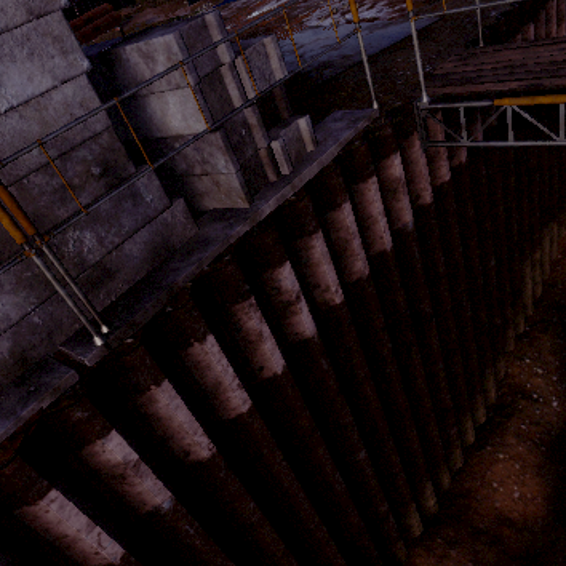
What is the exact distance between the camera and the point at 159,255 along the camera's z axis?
4.45m

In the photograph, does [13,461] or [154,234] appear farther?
[154,234]

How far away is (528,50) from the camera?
5.63 m

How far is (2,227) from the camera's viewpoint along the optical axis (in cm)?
357

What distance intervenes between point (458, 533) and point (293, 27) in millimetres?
10356

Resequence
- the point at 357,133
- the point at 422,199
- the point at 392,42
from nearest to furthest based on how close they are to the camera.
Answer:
the point at 357,133 → the point at 422,199 → the point at 392,42

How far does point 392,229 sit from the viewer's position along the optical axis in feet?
19.7

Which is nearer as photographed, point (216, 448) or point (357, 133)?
point (216, 448)

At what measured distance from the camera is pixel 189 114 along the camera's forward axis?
441cm

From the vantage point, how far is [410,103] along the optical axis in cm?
562

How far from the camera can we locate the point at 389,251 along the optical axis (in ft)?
19.0

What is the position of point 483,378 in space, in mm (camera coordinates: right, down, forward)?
(3686, 1763, 9027)

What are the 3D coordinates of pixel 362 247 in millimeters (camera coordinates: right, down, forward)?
(846, -358, 5379)

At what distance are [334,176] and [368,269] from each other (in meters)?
1.16

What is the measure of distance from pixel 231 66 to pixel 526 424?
7.83m

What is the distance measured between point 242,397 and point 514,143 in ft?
12.1

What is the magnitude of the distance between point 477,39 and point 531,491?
23.1 ft

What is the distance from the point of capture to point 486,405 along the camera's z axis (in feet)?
31.0

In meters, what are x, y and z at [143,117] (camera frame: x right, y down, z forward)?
(-1.22, -1.44, 4.76)

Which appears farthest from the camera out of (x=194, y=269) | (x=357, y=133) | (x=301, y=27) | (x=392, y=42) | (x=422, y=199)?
(x=301, y=27)

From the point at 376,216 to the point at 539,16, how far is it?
501 cm

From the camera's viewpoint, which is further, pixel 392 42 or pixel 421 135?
pixel 392 42

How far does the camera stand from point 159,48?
4108 mm
